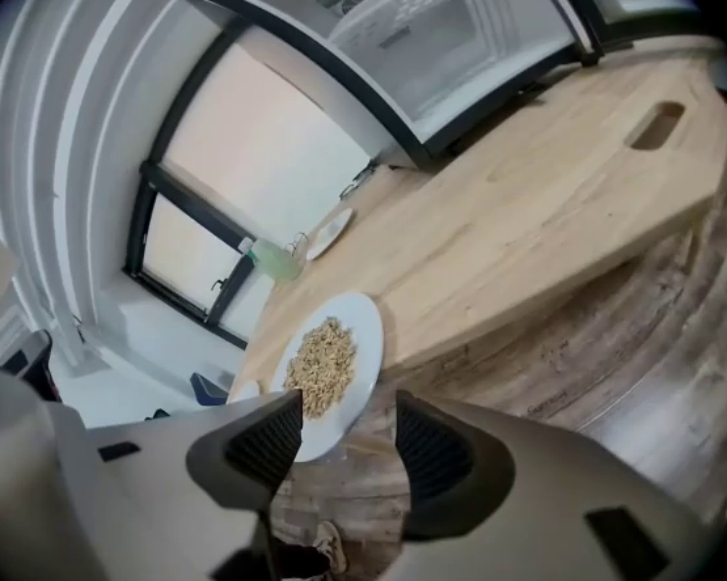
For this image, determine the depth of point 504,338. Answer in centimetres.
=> Roughly 9.6 cm from the viewpoint.
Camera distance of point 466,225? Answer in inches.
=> Around 5.7 in.
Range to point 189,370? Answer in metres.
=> Somewhere near 1.292 m.
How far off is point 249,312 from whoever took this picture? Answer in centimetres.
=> Point 249,312 sits about 135.1 cm away.
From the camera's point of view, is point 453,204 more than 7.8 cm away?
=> Yep.
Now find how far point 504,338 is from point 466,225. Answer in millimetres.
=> I get 90 mm.
